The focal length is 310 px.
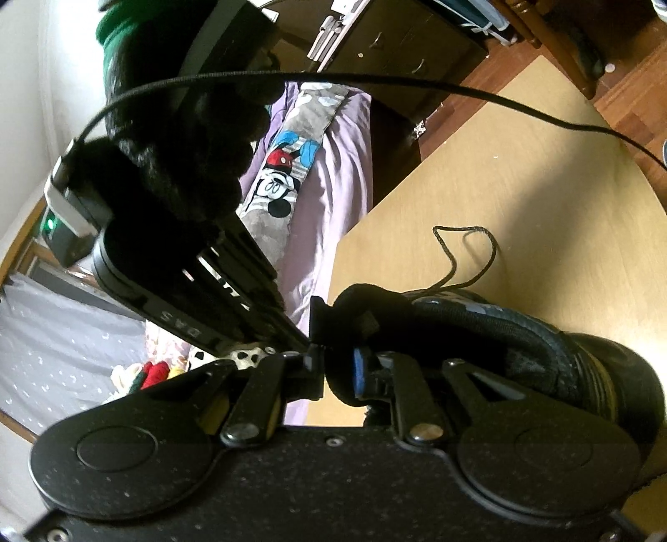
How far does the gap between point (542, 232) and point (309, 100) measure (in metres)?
1.05

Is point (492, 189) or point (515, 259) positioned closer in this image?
point (515, 259)

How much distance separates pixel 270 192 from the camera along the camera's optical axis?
76.8 cm

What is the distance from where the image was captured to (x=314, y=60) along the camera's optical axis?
1.10 metres

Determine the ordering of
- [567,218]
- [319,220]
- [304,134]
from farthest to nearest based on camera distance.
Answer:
[304,134]
[319,220]
[567,218]

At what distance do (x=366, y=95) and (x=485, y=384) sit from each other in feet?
4.24

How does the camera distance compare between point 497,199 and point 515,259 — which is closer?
point 515,259

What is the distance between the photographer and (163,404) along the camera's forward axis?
0.204 ft

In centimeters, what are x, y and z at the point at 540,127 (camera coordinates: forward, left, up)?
(22.5, -19.5, 13.4)

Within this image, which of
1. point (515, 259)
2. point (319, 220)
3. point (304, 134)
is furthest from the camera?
point (304, 134)

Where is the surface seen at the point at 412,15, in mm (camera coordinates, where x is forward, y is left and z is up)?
(792, -268, 883)

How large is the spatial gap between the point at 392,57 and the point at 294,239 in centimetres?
82.2

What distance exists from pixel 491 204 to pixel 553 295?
12.0 centimetres

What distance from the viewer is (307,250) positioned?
733 mm

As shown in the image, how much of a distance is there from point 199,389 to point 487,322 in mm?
117

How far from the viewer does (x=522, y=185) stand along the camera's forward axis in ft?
0.77

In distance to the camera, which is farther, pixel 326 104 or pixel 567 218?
pixel 326 104

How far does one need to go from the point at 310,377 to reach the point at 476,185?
0.28 metres

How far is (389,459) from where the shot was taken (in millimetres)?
53

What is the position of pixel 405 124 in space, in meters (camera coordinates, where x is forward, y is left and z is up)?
(1.215, -0.302, 0.623)

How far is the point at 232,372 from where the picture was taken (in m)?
0.09

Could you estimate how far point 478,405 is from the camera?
6.5 centimetres

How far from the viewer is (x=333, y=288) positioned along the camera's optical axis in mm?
552
